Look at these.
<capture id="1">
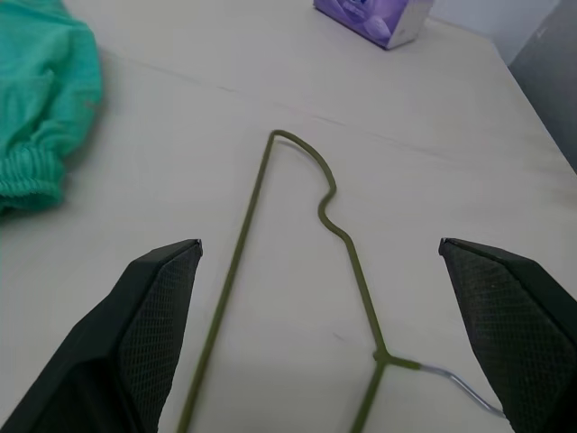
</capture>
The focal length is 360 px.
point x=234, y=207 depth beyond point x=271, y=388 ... 0.061 metres
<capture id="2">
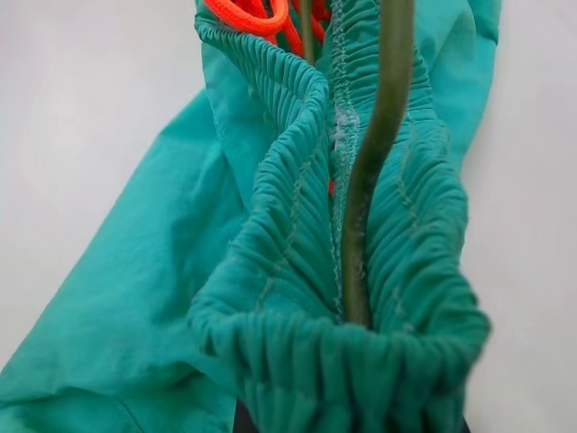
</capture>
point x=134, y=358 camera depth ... 0.121 metres
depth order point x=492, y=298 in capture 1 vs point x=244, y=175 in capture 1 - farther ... Point x=244, y=175 in capture 1
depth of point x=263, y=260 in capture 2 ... 0.073 metres
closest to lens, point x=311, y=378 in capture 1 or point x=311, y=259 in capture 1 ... Point x=311, y=378 in capture 1
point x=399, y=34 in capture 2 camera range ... 0.067 metres
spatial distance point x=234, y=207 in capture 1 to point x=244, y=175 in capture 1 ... 0.030 metres
